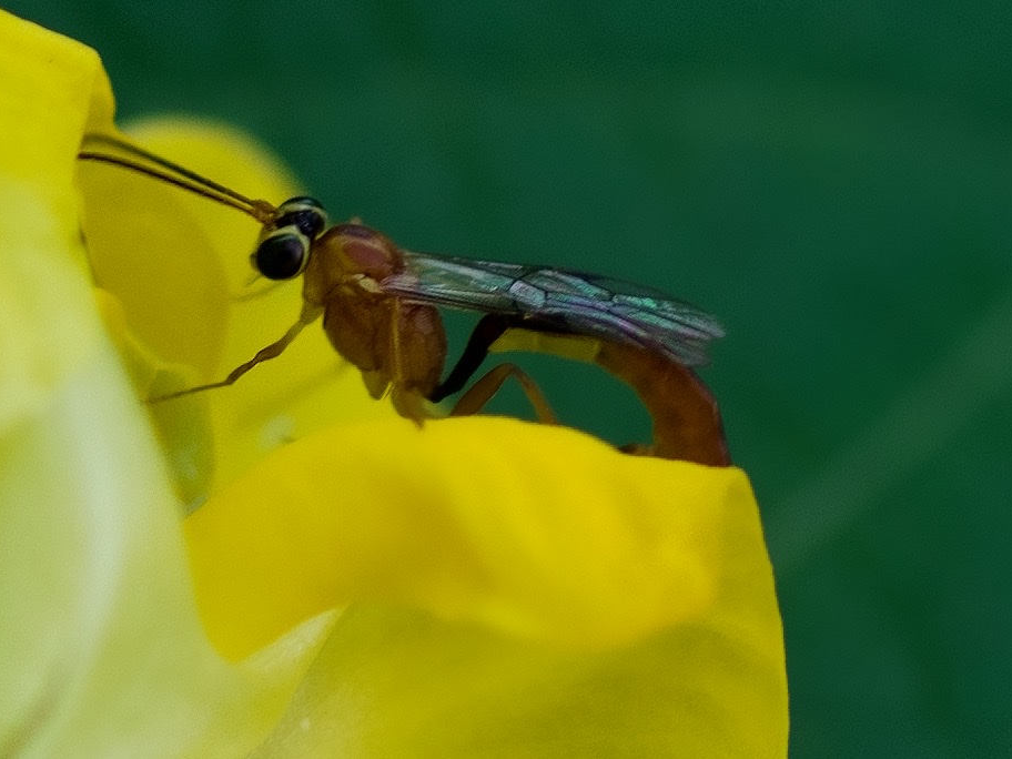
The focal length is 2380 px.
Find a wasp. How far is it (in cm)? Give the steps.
Position in the image: (507, 294)
Edges: (79, 154), (712, 397)
Span in pixels = sqrt((712 - 79)^2 + (397 - 154)^2) = 678 px
True span: about 1.5 cm
Depth = focal length * true span / span in pixels = 2380 * 1.5 / 678 = 5.3 cm
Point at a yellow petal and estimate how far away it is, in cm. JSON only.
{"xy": [502, 594], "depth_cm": 3.7}
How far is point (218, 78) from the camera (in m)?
0.05
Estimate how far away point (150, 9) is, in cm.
5.0
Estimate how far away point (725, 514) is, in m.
0.04
